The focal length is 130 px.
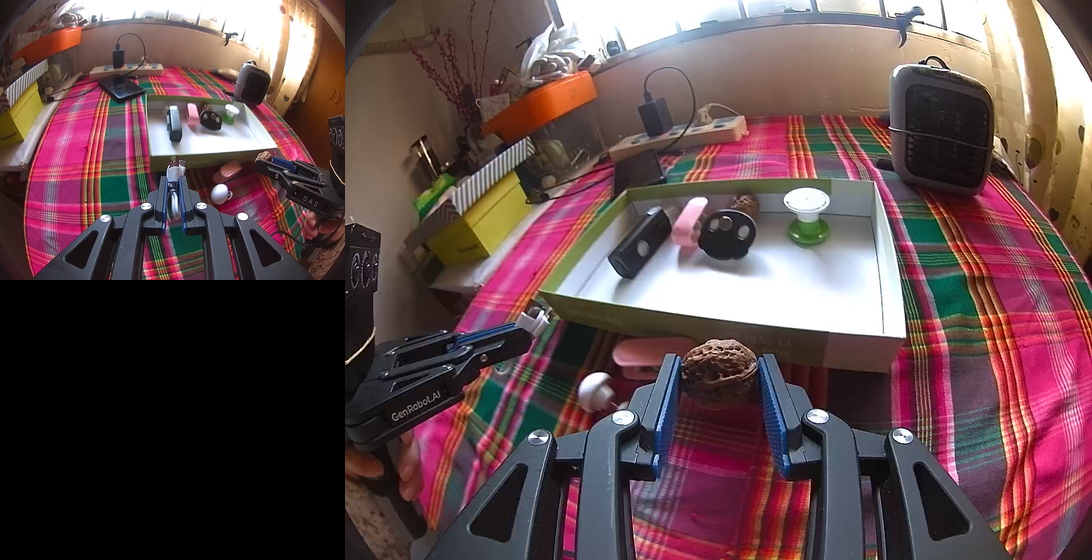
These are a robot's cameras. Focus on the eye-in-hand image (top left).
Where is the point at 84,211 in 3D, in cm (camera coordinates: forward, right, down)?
(12.2, -10.7, 8.0)

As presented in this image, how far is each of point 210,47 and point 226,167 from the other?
23.81 inches

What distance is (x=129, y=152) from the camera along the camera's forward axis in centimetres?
18.9

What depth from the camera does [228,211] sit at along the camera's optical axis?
0.494 ft

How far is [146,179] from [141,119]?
0.121 m

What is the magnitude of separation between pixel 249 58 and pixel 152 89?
658 mm

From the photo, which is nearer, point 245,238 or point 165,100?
point 245,238

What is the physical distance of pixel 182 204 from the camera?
0.079m

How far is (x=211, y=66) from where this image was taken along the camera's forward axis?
1.858 feet

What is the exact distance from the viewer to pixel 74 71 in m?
0.372

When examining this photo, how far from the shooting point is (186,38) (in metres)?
0.441

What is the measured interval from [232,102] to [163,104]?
0.542 feet

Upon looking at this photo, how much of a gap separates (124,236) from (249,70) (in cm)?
43.0

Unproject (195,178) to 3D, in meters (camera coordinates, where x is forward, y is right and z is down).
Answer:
(0.178, 0.031, 0.044)

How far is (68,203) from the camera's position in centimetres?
12.1

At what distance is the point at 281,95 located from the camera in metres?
0.672

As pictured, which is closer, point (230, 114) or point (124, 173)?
point (124, 173)

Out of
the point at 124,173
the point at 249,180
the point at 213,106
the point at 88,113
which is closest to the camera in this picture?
the point at 124,173

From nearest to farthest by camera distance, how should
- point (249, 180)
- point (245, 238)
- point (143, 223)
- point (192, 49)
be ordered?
point (245, 238), point (143, 223), point (249, 180), point (192, 49)

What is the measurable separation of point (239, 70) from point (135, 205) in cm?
80.5

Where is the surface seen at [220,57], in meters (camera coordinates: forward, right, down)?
(0.534, 0.243, -0.454)

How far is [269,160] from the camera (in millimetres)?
155

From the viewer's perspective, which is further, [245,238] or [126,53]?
[126,53]
